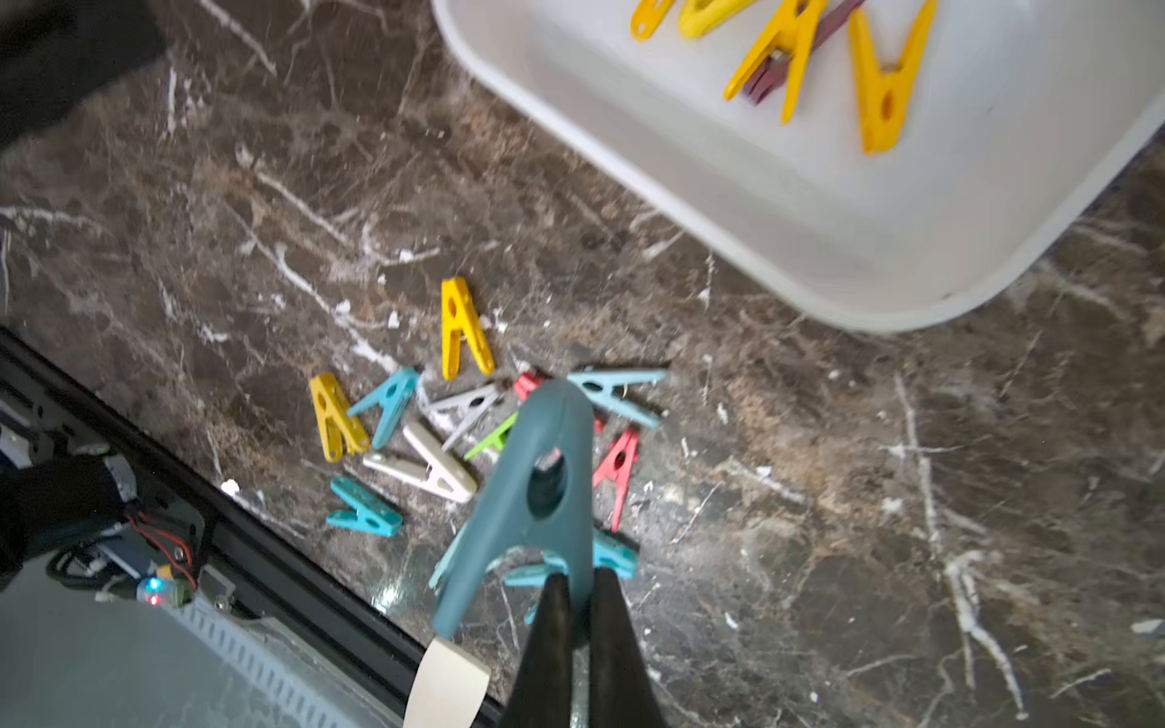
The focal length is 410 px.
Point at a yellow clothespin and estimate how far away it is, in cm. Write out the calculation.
Position in the image: (341, 428)
Edges: (320, 375), (347, 447)
Apparent size = √((347 − 320)² + (447 − 375)²) = 77 px
Actual size ≈ 5.2 cm
Depth = focal length × actual size ÷ apparent size = 410 × 5.2 ÷ 77 = 27.7 cm
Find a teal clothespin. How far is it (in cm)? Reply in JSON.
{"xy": [390, 395], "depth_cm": 26.1}
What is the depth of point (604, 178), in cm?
21.9
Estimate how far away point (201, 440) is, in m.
0.32
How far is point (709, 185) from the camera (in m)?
0.20
